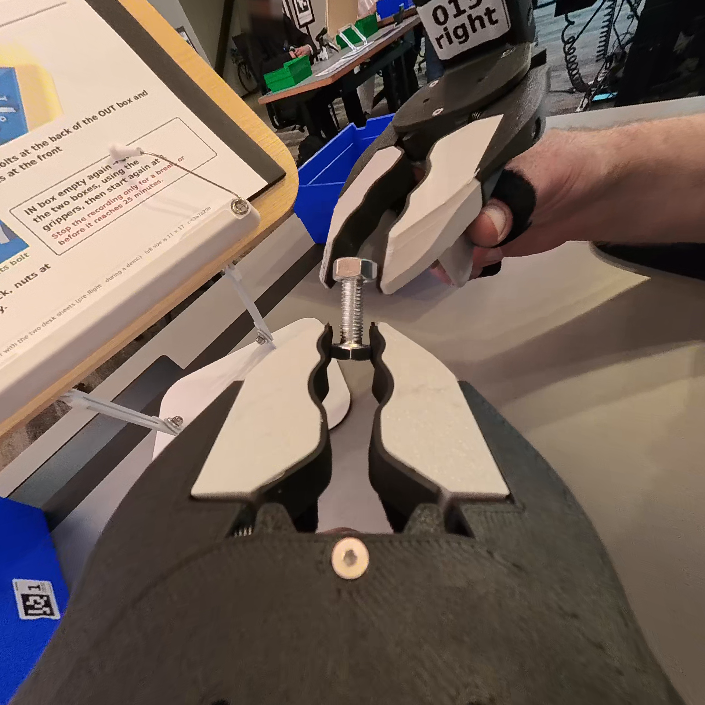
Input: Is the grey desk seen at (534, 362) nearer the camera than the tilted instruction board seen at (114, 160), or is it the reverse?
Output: The tilted instruction board.
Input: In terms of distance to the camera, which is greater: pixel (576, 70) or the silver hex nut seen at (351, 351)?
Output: Pixel (576, 70).
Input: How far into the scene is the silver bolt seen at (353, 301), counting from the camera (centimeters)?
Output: 11.9 centimeters.
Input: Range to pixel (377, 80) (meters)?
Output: 3.233 meters.
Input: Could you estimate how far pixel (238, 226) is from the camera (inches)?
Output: 8.1 inches.
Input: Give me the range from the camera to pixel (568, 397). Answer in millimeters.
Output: 229 millimeters.
